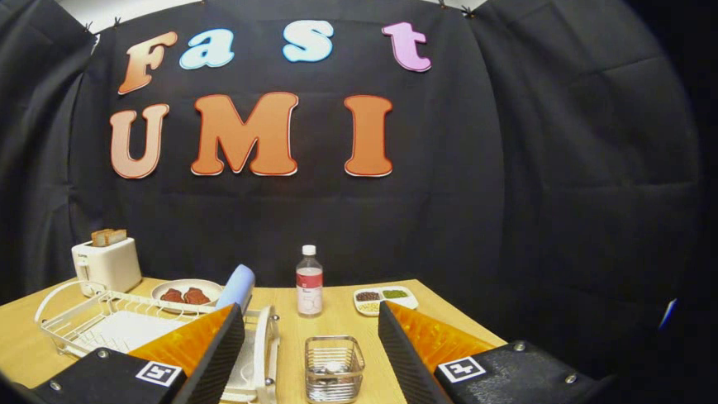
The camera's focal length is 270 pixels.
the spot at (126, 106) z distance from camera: 669 mm
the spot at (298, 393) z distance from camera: 279 mm
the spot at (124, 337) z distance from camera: 296 mm
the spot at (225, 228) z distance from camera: 759 mm
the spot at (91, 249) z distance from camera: 405 mm
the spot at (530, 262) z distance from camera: 738 mm
